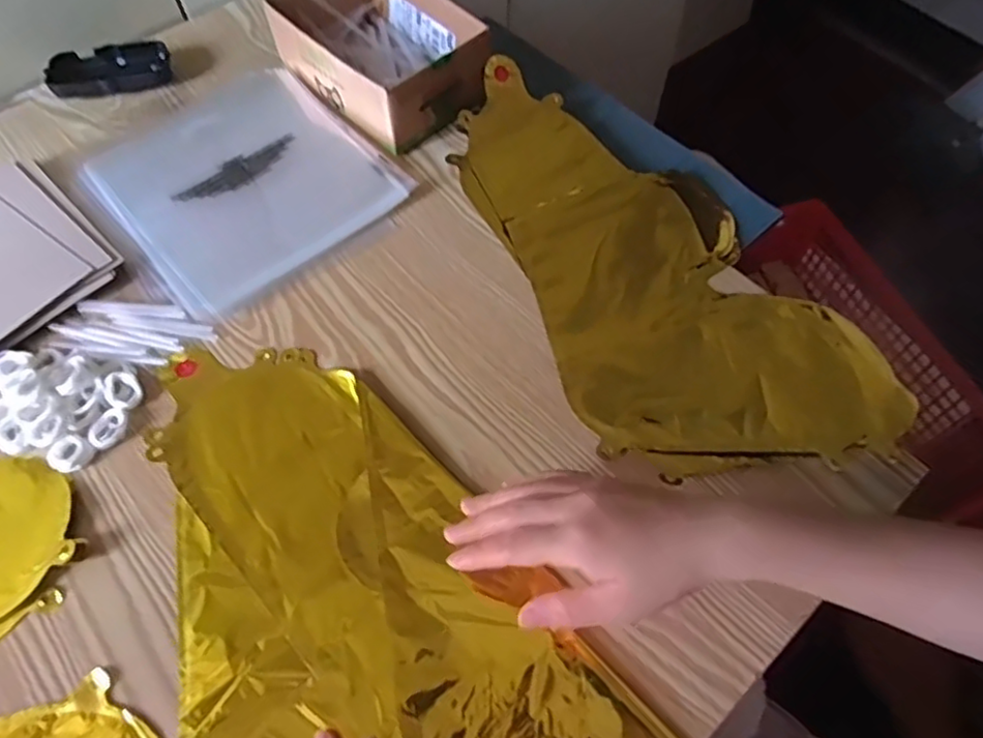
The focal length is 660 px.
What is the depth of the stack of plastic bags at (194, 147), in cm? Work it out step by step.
Opposite edges: (81, 165), (415, 186)
True size: about 29.0 cm
Apparent size = sqrt((415 - 81)^2 + (186 - 165)^2) = 335 px
Distance from the camera = focal length * true size / apparent size = 660 * 29.0 / 335 = 57.1 cm
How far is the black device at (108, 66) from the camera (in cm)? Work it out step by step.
Opposite edges: (44, 79), (171, 62)
True size: about 12.3 cm
Apparent size = sqrt((171 - 44)^2 + (79 - 62)^2) = 128 px
Distance from the camera = focal length * true size / apparent size = 660 * 12.3 / 128 = 63.4 cm
